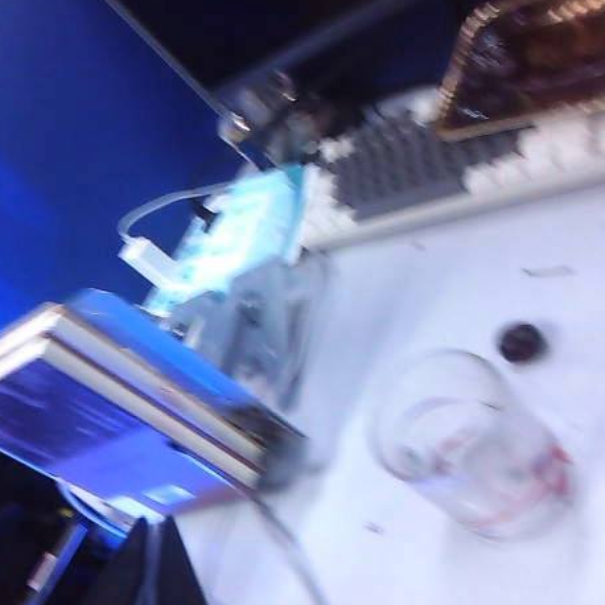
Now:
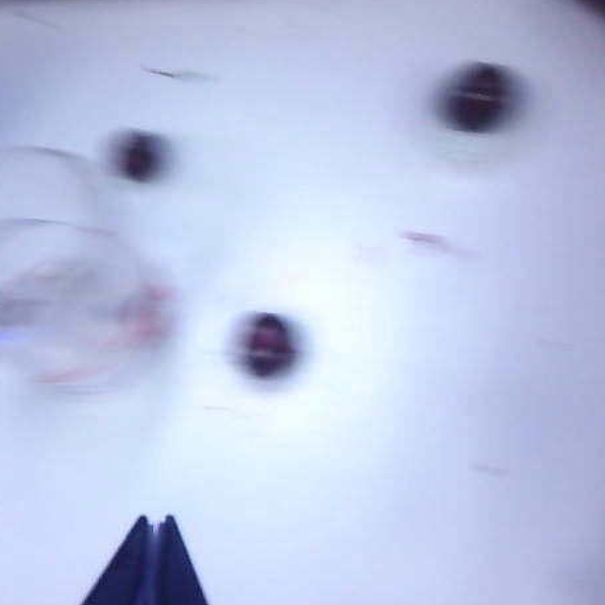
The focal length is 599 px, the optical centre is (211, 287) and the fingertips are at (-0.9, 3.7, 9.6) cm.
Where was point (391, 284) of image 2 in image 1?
out of view
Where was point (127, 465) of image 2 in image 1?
[548, 603]
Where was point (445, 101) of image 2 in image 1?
out of view
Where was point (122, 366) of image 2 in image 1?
[534, 517]
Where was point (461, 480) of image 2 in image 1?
out of view
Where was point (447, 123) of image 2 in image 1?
out of view
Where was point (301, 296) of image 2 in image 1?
out of view
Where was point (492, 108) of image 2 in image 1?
out of view
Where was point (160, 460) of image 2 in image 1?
[578, 601]
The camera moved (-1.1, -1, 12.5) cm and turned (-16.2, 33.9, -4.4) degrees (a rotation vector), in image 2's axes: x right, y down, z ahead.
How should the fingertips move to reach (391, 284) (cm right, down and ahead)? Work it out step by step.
Match in image 1: out of view, so can't triangulate
Depth by eye: about 27.0 cm
Right of the camera = (x - centre x) * depth / focal length = (391 - 211) * 27.0 / 599 = 8.1 cm
Down from the camera = (y - centre y) * depth / focal length = (284 - 287) * 27.0 / 599 = -0.1 cm
Offset = (right, down, depth) - fingertips = (8.1, -0.1, 27.0) - (-0.9, 3.7, 9.6) = (9.0, -3.8, 17.4) cm
Is that point where the fingertips would close? no
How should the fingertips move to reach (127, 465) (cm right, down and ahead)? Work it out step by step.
Match in image 1: (548, 603)
Lens distortion: small
Without the rotation = (548, 603) rotated by (16.2, -33.9, 4.4) degrees = (137, 392)
Disparity in y = 392 - 465 = -73 px
Pixels from centre = 392 - 287 = 105 px
Depth = (focal length * move down - pixels from centre * move ahead) / disparity = (599 * (-1) - 105 * 12.5) / (-73) = (-599 - 1312.5) / (-73) = -1911.5 / (-73) = 26.2 cm
Right of the camera = (x - centre x) * depth / focal length = (127 - 211) * 26.2 / 599 = -3.7 cm
Down from the camera = (y - centre y) * depth / focal length = (465 - 287) * 26.2 / 599 = 7.8 cm
Offset = (right, down, depth) - fingertips = (-3.7, 7.8, 26.2) - (-0.9, 3.7, 9.6) = (-2.8, 4.1, 16.6) cm
Is that point where the fingertips would close? no
